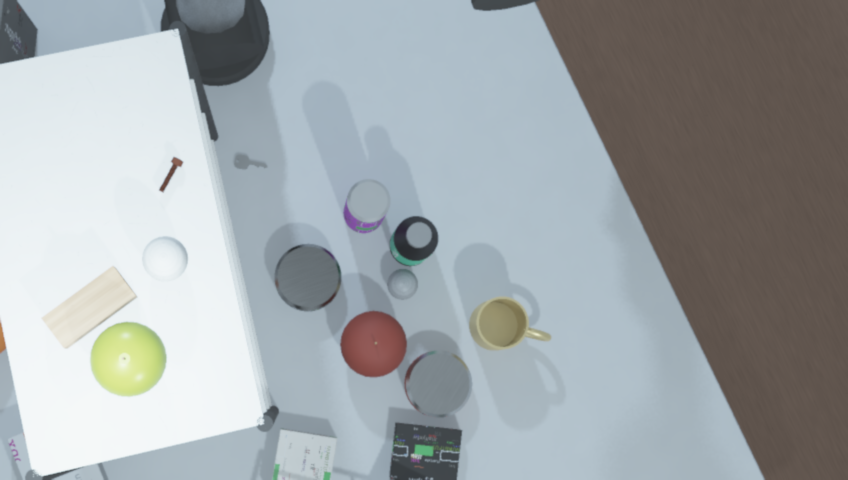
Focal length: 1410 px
A string stretched from the key seen at (246, 162) to the can seen at (366, 205) would measure 0.21 m.
The distance between the lens and the can seen at (366, 205) is 1.71 m.
The point at (803, 138) sits 2.81 m from the camera.
For the block seen at (89, 307) versus the key seen at (246, 162), closer to the camera is the block.
